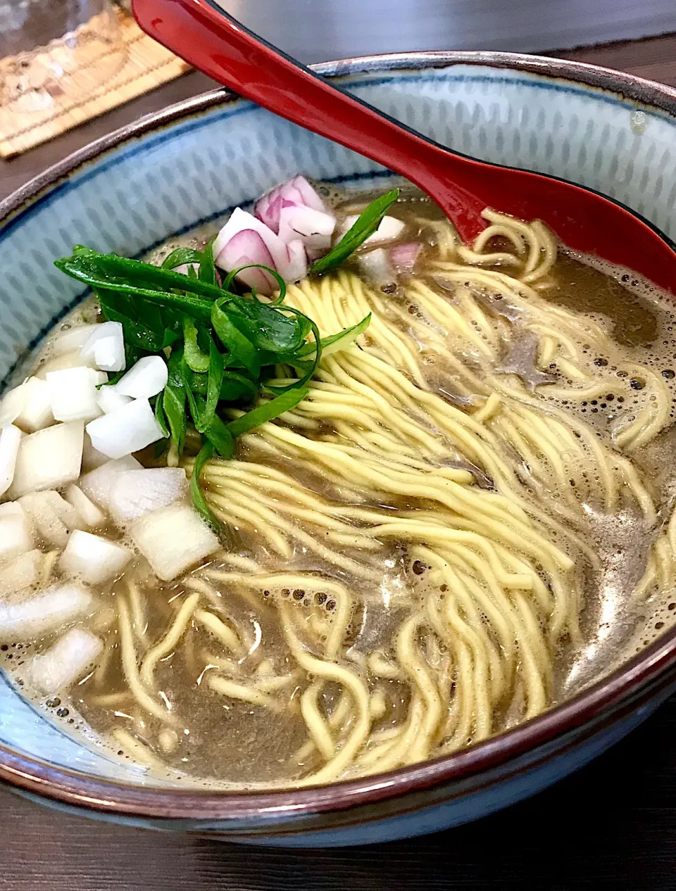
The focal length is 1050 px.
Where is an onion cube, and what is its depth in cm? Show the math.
Pixel: (173, 539)
Edges: (131, 535), (220, 543)
Size in the image = √((220 - 131)² + (543 - 535)²) = 89 px
Actual size ≈ 1.8 cm
Distance = focal length · actual size / size in the image = 1050 · 1.8 / 89 = 21.2 cm
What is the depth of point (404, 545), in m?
0.208
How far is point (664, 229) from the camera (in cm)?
23.3
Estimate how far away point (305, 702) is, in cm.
19.3
